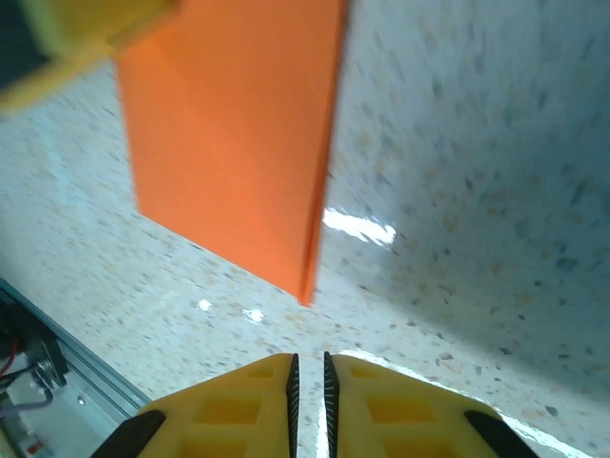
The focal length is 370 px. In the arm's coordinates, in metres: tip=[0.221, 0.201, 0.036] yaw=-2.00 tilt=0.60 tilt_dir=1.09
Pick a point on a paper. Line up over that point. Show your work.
Paper: pixel (233, 143)
Where the gripper would land: (361, 315)
Offset right in the image ≈ -0.046 m
Offset up in the image ≈ 0.047 m
Image right, in the arm's axes = (cos(yaw), sin(yaw)) = (cos(-2.00), sin(-2.00)) = (-0.416, -0.909)
Image up, in the arm's axes = (-sin(yaw), cos(yaw)) = (0.909, -0.416)
Move = offset right * image right + offset up * image up = -0.046 * (-0.416, -0.909) + 0.047 * (0.909, -0.416) = (0.062, 0.022) m
New position = tip + move = (0.221, 0.201) + (0.062, 0.022) = (0.283, 0.223) m
Distance to move = sqrt(0.062^2 + 0.022^2) = 0.066 m
Lined up before the move (within 0.02 m)? 0.066 >= 0.02, so no
